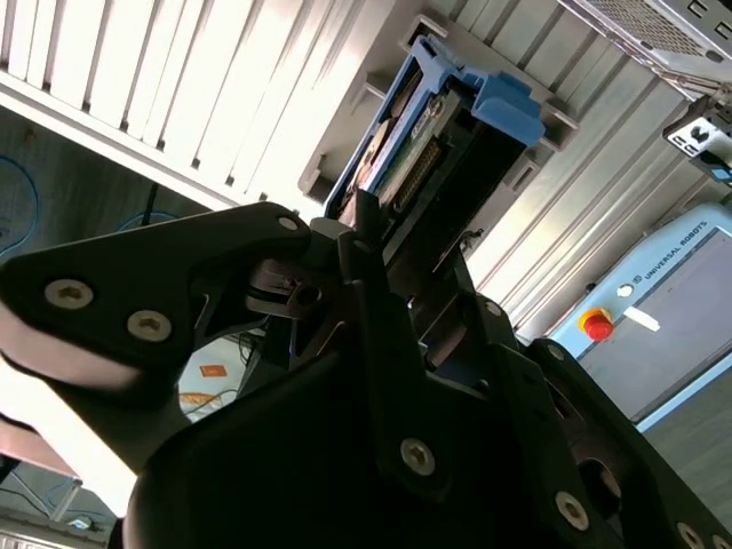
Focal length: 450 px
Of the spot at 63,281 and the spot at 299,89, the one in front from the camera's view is the spot at 63,281.
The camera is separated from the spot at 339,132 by 0.459 m.
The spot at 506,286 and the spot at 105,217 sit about 1.350 m from each other.
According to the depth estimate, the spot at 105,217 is 1.439 m from the camera.
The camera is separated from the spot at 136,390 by 0.067 m.
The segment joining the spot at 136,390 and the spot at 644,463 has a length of 0.096 m.
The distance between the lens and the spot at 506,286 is 0.554 m.
